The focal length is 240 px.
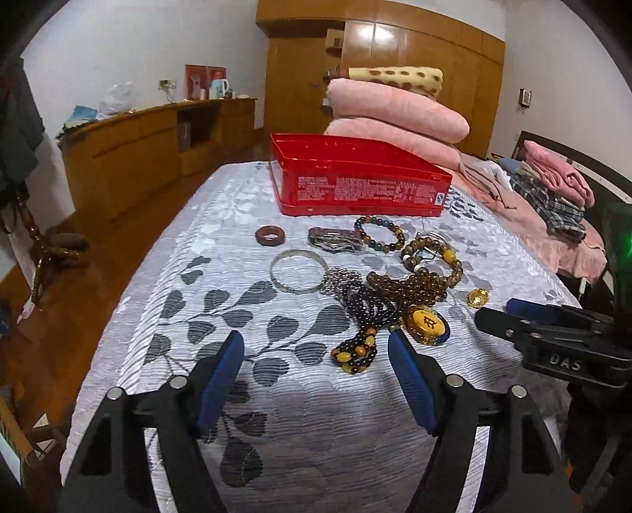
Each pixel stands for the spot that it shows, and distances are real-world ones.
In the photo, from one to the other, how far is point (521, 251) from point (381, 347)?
0.34 meters

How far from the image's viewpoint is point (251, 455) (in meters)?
0.09

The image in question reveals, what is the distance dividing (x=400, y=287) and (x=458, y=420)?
139 mm

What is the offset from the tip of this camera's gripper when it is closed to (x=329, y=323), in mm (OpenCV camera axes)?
(9, 2, 31)

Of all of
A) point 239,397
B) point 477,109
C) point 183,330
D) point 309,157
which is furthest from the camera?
point 477,109

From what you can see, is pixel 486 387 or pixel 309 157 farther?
pixel 309 157

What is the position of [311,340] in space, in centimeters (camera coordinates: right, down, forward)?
(-0.3, 4.5, 15.0)

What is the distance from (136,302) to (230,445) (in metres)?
0.13

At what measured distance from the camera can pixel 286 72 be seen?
286.2 centimetres

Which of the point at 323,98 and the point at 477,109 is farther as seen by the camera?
the point at 323,98

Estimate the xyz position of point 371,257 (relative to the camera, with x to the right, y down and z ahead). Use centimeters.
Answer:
(5.3, -1.0, 22.9)

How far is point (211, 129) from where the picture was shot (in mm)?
1846

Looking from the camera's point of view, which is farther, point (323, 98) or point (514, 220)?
point (323, 98)

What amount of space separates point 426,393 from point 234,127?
8.675ft

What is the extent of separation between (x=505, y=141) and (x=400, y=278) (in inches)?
134.34

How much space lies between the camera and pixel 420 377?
2.93 inches

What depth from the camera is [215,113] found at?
174.1 centimetres

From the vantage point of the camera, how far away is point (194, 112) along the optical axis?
1638 millimetres

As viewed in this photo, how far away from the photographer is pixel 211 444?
0.09m

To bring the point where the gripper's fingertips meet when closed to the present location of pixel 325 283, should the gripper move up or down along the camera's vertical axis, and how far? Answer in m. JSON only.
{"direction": "up", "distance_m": 0.023}

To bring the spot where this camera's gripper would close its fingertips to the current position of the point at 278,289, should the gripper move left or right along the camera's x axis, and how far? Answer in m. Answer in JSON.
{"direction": "left", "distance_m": 0.029}

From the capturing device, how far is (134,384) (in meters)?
0.10

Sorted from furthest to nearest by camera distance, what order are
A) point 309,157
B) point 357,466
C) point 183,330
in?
point 309,157 → point 183,330 → point 357,466

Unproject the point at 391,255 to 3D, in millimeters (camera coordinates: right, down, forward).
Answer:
(76, -13, 237)

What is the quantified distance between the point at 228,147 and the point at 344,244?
239.2 cm

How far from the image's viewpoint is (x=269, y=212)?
0.927ft

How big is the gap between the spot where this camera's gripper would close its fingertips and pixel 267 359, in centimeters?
3.5
